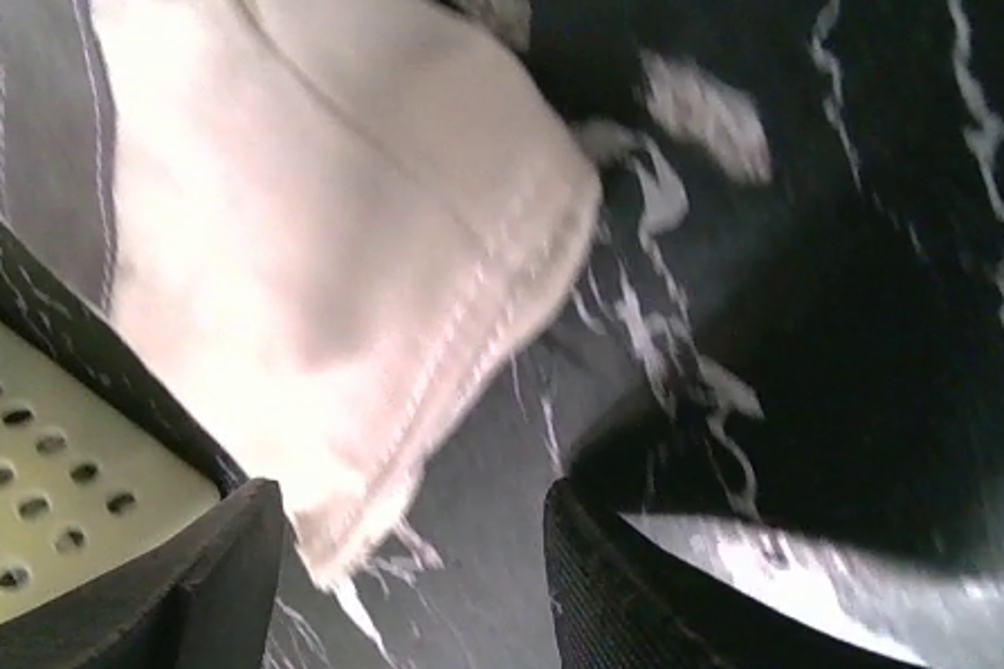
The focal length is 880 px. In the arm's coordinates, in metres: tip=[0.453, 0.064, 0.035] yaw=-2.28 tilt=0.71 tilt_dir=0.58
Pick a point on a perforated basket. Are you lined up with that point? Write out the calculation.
Perforated basket: pixel (34, 490)
Where the gripper would land if lowered straight down: (472, 446)
Gap right in the image ≈ -0.105 m
Gap up in the image ≈ -0.049 m
Image right, in the arm's axes = (cos(yaw), sin(yaw)) = (cos(-2.28), sin(-2.28)) = (-0.651, -0.759)
Image up, in the arm's axes = (-sin(yaw), cos(yaw)) = (0.759, -0.651)
Move = gap right × image right + gap up × image up = -0.105 × (-0.651, -0.759) + (-0.049) × (0.759, -0.651) = (0.031, 0.112) m
Target = tip + move = (0.453, 0.064) + (0.031, 0.112) = (0.484, 0.176) m
Distance to move = √(0.031² + 0.112²) = 0.116 m
Lined up (within 0.02 m)? 0.116 ≥ 0.02, so no
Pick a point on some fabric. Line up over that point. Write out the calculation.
Fabric: pixel (324, 194)
Where the gripper would land if lowered straight down: (472, 446)
Gap right in the image ≈ -0.023 m
Gap up in the image ≈ 0.046 m
Image right, in the arm's axes = (cos(yaw), sin(yaw)) = (cos(-2.28), sin(-2.28)) = (-0.651, -0.759)
Image up, in the arm's axes = (-sin(yaw), cos(yaw)) = (0.759, -0.651)
Move = gap right × image right + gap up × image up = -0.023 × (-0.651, -0.759) + 0.046 × (0.759, -0.651) = (0.050, -0.012) m
Target = tip + move = (0.453, 0.064) + (0.050, -0.012) = (0.503, 0.052) m
Distance to move = √(0.050² + (-0.012)²) = 0.051 m
Lined up to begin with (within 0.02 m)? 0.051 ≥ 0.02, so no
